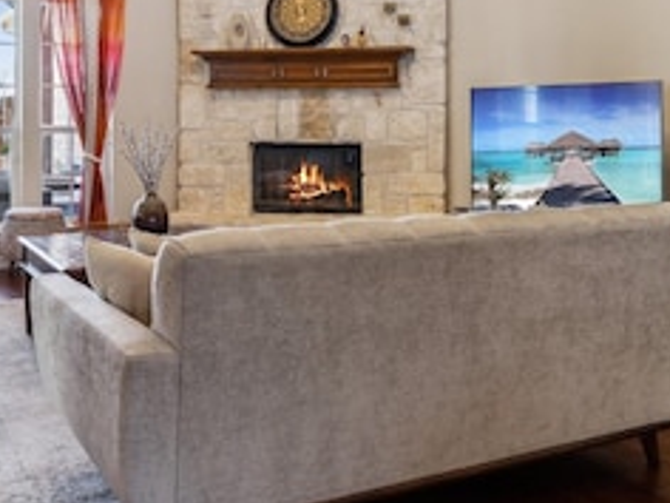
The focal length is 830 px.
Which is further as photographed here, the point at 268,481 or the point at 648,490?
the point at 648,490

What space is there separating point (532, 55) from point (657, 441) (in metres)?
3.15

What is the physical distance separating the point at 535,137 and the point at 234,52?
97.8 inches

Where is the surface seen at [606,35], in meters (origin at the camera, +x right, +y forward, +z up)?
(1.63, 5.03, 1.33)

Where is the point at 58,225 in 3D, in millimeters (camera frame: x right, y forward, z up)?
(-1949, 5784, 197)

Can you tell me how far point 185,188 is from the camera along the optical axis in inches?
260

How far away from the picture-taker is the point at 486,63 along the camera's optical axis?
591cm

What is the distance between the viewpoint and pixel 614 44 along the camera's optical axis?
497 cm

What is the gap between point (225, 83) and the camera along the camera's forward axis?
6412mm

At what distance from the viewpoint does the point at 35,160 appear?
20.1ft

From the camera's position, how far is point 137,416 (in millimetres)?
1976

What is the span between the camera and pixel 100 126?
245 inches

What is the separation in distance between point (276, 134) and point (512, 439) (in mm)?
4301

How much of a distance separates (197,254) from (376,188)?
4.52 meters

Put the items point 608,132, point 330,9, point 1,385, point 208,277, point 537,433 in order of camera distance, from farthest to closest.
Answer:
point 330,9 > point 608,132 > point 1,385 > point 537,433 > point 208,277

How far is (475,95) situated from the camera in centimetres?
522

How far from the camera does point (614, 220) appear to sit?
8.37 ft

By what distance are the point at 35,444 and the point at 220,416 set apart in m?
1.24

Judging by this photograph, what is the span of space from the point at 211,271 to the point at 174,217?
157 inches

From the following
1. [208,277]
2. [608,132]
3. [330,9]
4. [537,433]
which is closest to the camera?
[208,277]

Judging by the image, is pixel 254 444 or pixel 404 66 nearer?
pixel 254 444

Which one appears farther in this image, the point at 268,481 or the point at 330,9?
the point at 330,9

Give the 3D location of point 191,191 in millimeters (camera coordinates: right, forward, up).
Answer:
(-1153, 6590, 497)
